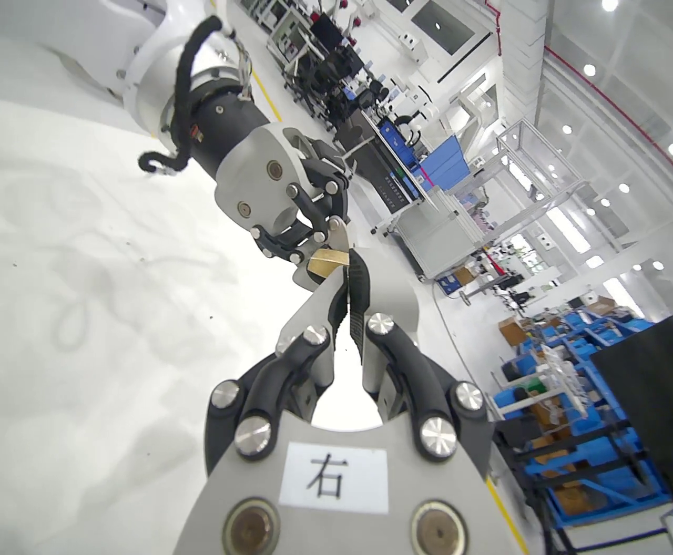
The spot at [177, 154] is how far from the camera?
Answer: ~0.6 feet
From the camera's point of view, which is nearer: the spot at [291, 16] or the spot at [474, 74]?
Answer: the spot at [291, 16]
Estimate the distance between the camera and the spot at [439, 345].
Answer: ~8.4 feet
